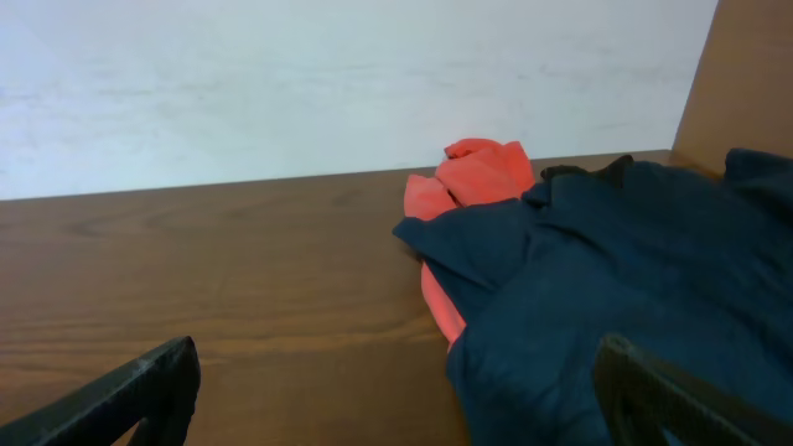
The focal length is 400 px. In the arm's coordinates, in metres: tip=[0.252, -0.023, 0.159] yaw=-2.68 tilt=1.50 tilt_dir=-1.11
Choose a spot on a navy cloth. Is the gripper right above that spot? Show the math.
Navy cloth: at (651, 260)
Where the gripper would land: below the image
Error right in the image ≈ 0.208 m
Error up in the image ≈ 0.212 m
Image right, in the arm's axes = (cos(yaw), sin(yaw)) = (cos(-2.68), sin(-2.68)) = (-0.895, -0.445)
Image up, in the arm's axes = (-sin(yaw), cos(yaw)) = (0.445, -0.895)
Move = error right × image right + error up × image up = 0.208 × (-0.895, -0.445) + 0.212 × (0.445, -0.895) = (-0.092, -0.282) m
New position = tip + move = (0.252, -0.023) + (-0.092, -0.282) = (0.160, -0.305) m
Length of the move = √((-0.092)² + (-0.282)²) = 0.297 m
Lined up (within 0.02 m)? 0.297 ≥ 0.02, so no
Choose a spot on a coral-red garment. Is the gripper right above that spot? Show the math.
Coral-red garment: at (486, 175)
Where the gripper would land: below the image
Error right in the image ≈ 0.109 m
Error up in the image ≈ 0.409 m
Image right, in the arm's axes = (cos(yaw), sin(yaw)) = (cos(-2.68), sin(-2.68)) = (-0.895, -0.445)
Image up, in the arm's axes = (-sin(yaw), cos(yaw)) = (0.445, -0.895)
Move = error right × image right + error up × image up = 0.109 × (-0.895, -0.445) + 0.409 × (0.445, -0.895) = (0.084, -0.415) m
New position = tip + move = (0.252, -0.023) + (0.084, -0.415) = (0.336, -0.438) m
Length of the move = √(0.084² + (-0.415)²) = 0.423 m
Lined up (within 0.02 m)? 0.423 ≥ 0.02, so no
